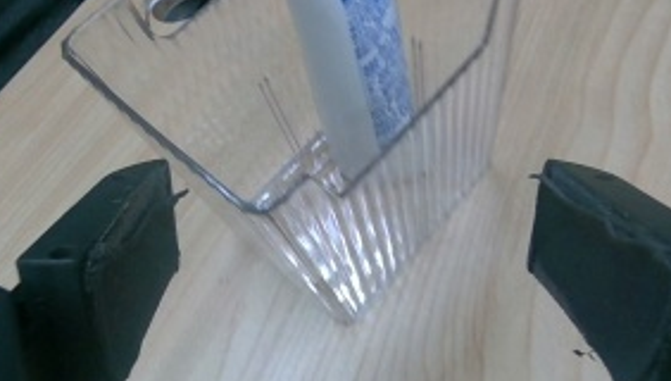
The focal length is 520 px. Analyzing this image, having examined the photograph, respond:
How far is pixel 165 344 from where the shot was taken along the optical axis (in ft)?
0.732

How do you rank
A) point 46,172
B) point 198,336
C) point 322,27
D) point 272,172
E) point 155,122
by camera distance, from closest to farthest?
1. point 322,27
2. point 155,122
3. point 198,336
4. point 272,172
5. point 46,172

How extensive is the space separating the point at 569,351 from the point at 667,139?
0.102 metres

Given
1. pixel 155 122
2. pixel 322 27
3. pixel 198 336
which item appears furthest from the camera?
pixel 198 336

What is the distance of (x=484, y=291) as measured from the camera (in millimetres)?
204

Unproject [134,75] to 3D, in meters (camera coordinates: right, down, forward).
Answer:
(-0.069, -0.040, 0.176)

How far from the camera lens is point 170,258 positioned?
0.331ft

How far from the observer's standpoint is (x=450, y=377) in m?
0.190

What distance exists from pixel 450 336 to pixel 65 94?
285 mm

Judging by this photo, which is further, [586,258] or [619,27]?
[619,27]

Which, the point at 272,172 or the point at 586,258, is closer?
the point at 586,258

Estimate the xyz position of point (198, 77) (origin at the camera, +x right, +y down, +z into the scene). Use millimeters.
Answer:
(-53, -43, 197)

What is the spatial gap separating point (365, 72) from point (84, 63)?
0.090 metres

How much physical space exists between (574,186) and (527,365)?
4.55 inches

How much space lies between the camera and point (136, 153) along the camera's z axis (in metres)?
0.288

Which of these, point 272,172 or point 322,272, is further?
point 272,172

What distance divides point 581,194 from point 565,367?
11.7 centimetres

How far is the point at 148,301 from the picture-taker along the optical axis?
9.0 cm

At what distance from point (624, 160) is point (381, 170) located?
12.9cm

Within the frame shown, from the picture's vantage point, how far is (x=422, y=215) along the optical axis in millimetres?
197

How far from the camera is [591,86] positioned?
24.2 cm

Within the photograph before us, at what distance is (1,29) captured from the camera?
1.678m

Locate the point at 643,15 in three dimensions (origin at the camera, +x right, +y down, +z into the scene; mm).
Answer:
(150, -85, 257)
